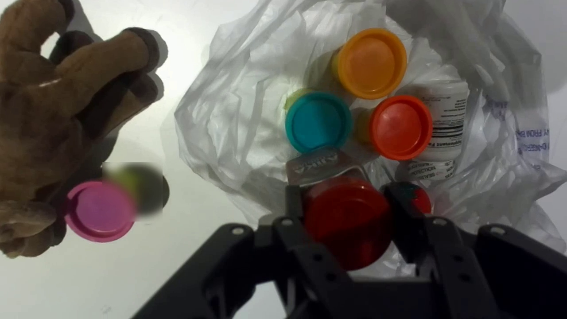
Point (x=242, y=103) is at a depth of 0.258 metres.
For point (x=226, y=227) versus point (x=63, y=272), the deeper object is point (x=63, y=272).
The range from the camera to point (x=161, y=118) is 0.289 metres.
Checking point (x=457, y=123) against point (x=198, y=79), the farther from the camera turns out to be point (x=457, y=123).
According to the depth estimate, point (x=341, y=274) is 0.089 metres from the camera.
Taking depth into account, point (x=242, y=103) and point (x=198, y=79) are 0.040 metres apart.
